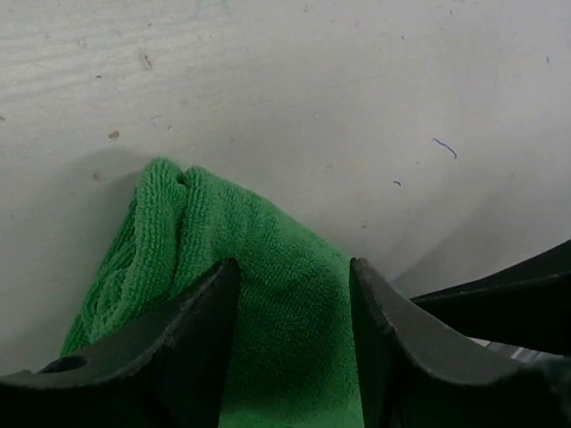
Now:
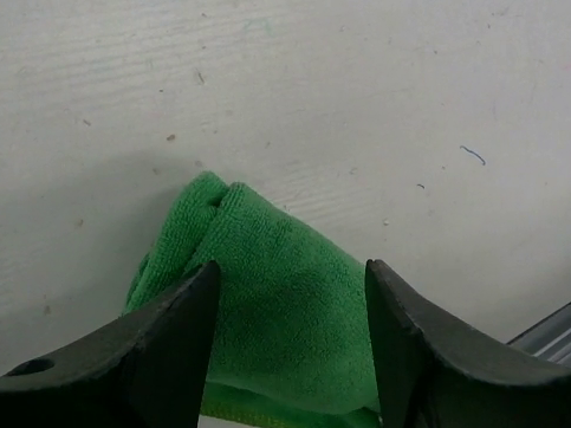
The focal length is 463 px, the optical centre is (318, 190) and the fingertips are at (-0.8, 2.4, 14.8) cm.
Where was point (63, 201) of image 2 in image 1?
out of view
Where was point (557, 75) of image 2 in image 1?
[515, 64]
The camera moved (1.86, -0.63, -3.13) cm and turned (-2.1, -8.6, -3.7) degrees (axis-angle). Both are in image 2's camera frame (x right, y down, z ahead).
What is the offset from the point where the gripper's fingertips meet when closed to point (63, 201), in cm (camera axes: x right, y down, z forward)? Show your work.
Same point in image 1: out of view, so can't triangulate
Depth ≈ 18.0 cm
Right of the camera ≈ -10.1 cm
Down from the camera ≈ 0.4 cm
From the fingertips = (right, down, depth) - fingertips = (-10.1, 0.4, 18.0) - (-0.8, 2.4, 14.8) = (-9.3, -2.0, 3.2) cm
If I closed now, would that point be between the fingertips? no
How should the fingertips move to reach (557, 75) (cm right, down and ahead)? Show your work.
Same point in image 1: (515, 64)
Lens distortion: small
With the camera's turn undone = (515, 64) rotated by (2.1, 8.6, 3.7) degrees = (615, 51)
Parallax in x = 615 - 557 = 58 px
Pixels from centre = 615 - 318 = 297 px
Depth = (focal length × move right - pixels from centre × move ahead) / parallax = (463 × 1.86 - 297 × (-3.13)) / 58 = (861.18 - (-929.61)) / 58 = 1790.79 / 58 = 30.9 cm
Right of the camera ≈ 16.1 cm
Down from the camera ≈ -7.8 cm
From the fingertips = (right, down, depth) - fingertips = (16.1, -7.8, 30.9) - (-0.8, 2.4, 14.8) = (16.9, -10.2, 16.1) cm
If I closed now, would that point be between the fingertips? no
